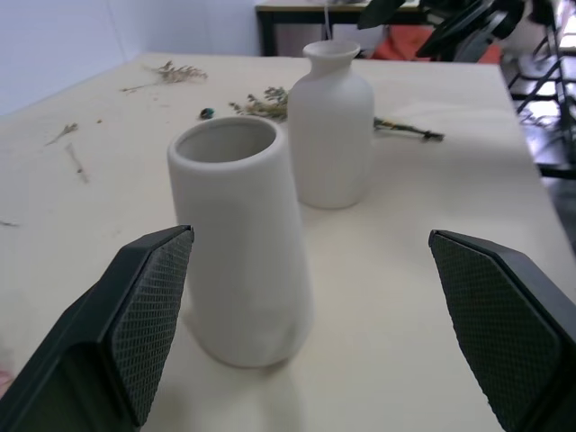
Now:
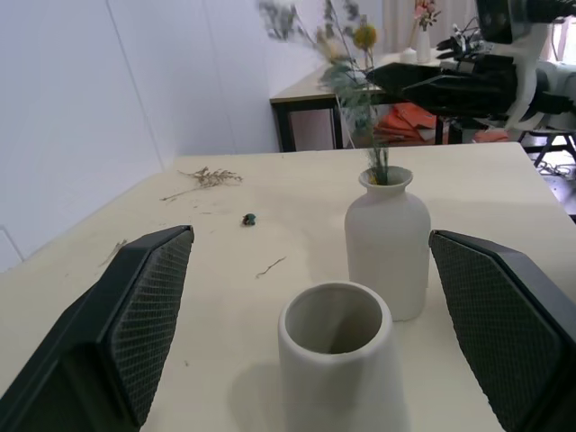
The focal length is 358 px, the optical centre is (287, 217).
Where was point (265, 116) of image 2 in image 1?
[249, 25]
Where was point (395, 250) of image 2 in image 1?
[334, 130]
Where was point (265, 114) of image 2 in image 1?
[249, 23]
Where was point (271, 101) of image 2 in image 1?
[257, 8]
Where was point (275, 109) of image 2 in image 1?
[261, 19]
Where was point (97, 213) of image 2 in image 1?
[50, 98]
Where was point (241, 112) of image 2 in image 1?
[220, 12]
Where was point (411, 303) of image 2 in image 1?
[348, 192]
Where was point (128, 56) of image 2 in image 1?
out of view
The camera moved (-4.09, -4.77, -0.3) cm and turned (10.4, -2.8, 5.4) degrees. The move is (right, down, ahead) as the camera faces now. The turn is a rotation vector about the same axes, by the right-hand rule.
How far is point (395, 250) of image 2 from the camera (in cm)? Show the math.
Same point in image 1: (334, 130)
Lens distortion: small
With the camera's turn undone = (334, 130) rotated by (-10.4, 2.8, -5.4) degrees = (345, 191)
Disparity in y = 191 - 250 = -59 px
Pixels from centre = 191 - 217 = -26 px
Depth = (focal length · move down - pixels from centre · move ahead) / disparity = (358 · (-4.77) - (-26) · (-0.3)) / (-59) = (-1707.66 - 7.8) / (-59) = -1715.46 / (-59) = 29.1 cm
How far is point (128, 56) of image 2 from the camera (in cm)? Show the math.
Same point in image 1: out of view, so can't triangulate
Depth by eye ≈ 72.8 cm
